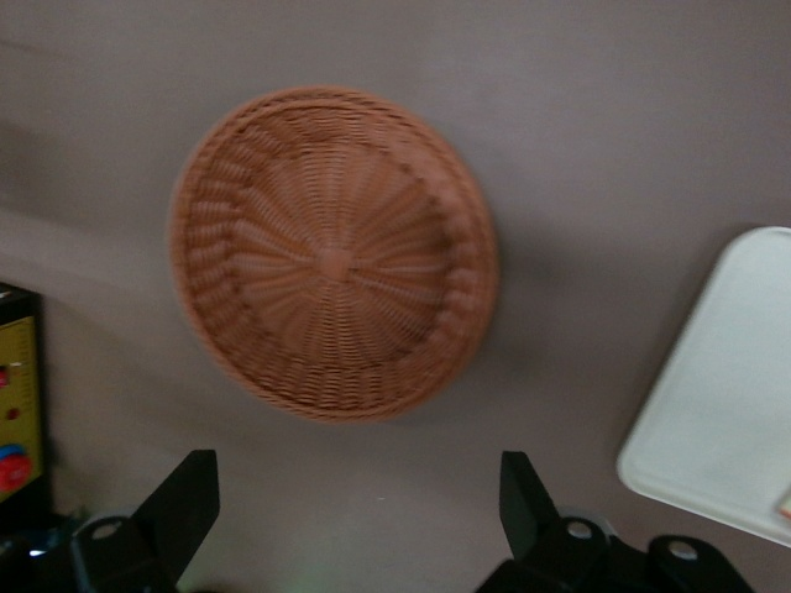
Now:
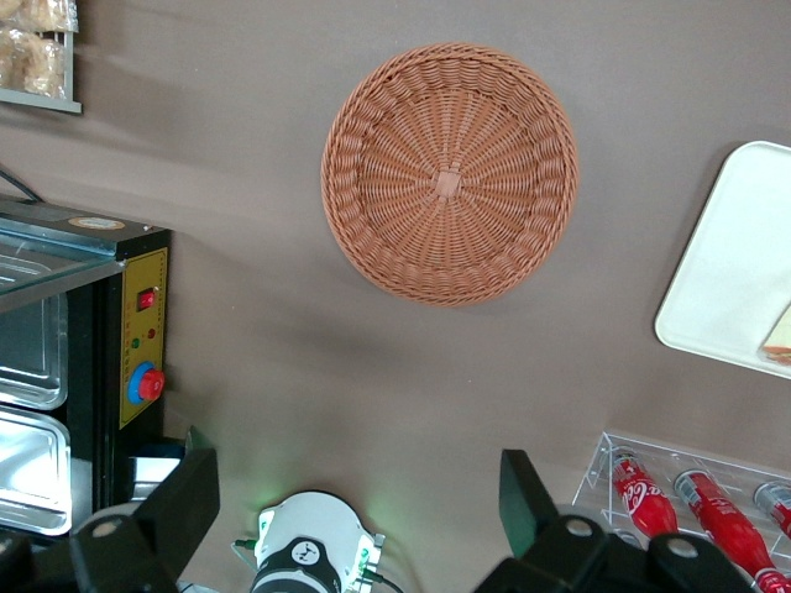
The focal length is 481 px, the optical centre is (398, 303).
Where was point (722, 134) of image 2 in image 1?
[722, 211]
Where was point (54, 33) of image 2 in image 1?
out of view
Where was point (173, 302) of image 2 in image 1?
[50, 372]
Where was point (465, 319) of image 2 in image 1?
[372, 426]
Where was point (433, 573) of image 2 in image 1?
out of view
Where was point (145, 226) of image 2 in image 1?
[5, 291]
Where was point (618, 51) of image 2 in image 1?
[566, 91]
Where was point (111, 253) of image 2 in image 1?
out of view
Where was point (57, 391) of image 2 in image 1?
out of view
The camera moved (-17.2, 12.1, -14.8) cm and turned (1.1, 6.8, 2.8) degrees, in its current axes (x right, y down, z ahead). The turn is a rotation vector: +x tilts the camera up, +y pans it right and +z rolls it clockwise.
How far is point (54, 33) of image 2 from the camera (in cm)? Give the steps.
Same point in image 1: out of view, so can't triangulate
Depth by eye ≈ 56.2 cm
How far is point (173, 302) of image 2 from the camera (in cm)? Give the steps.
Same point in image 1: (50, 372)
Lens distortion: small
Without the rotation = (50, 372) rotated by (-1.1, -6.8, -2.8) degrees = (-42, 409)
Disparity in x = -42 - 173 = -215 px
Pixels from centre = -42 - 398 = -440 px
Depth = (focal length * move right - pixels from centre * move ahead) / disparity = (481 * (-17.2) - (-440) * (-14.8)) / (-215) = (-8273.2 - 6512) / (-215) = -14785.2 / (-215) = 68.8 cm
